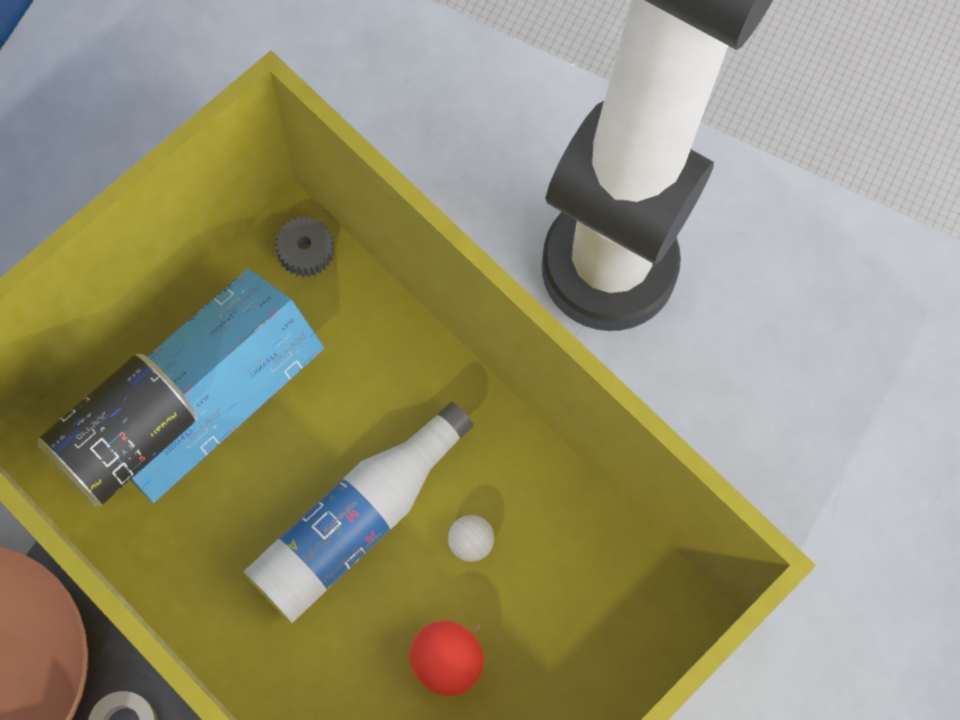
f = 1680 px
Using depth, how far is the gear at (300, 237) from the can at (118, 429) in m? 0.30
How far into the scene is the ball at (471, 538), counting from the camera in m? 1.43
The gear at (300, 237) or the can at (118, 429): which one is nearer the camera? can
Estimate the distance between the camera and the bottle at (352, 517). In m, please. 1.41
